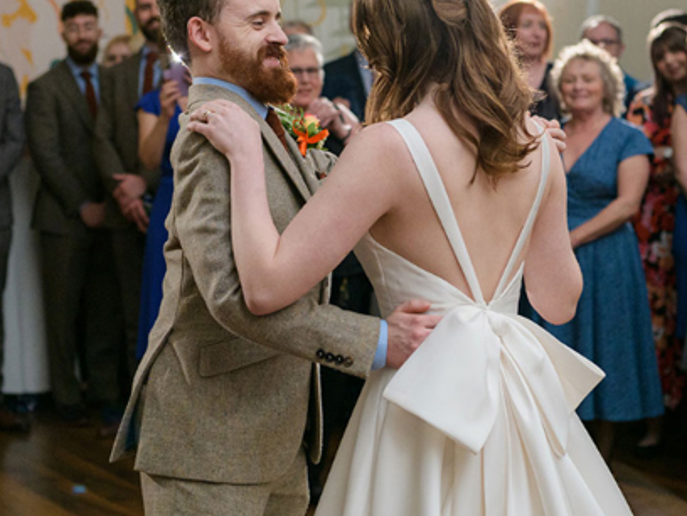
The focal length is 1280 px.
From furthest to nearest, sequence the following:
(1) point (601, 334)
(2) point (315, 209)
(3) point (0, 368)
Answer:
(3) point (0, 368)
(1) point (601, 334)
(2) point (315, 209)

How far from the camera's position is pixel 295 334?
1.96 meters

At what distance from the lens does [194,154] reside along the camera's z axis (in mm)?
2011

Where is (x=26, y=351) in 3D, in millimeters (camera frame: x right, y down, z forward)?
(-1651, 485, 6666)

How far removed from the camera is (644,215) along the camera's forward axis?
559 centimetres

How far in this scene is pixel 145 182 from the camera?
616cm

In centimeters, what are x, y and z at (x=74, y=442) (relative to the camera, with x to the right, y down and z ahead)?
(-124, 85, 594)

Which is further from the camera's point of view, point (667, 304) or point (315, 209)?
point (667, 304)

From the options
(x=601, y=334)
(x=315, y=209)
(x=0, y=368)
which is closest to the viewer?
(x=315, y=209)

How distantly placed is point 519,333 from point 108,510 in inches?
120

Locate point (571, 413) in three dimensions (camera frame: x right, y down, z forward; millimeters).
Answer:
(368, 251, 2069)

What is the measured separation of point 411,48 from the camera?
1.97m

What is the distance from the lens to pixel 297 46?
4.79 m

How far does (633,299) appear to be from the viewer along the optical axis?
4.98m

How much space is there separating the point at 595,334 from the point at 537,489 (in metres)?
3.08

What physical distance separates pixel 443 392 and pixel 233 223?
0.40 m

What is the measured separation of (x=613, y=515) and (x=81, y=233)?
476 centimetres

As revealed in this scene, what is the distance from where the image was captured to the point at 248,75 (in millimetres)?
2085

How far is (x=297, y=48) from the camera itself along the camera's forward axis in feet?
15.7

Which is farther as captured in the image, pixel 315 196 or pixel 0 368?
pixel 0 368

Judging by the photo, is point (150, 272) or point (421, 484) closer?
point (421, 484)

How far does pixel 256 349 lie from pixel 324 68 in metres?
3.74

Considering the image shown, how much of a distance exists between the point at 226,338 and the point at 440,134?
19.4 inches
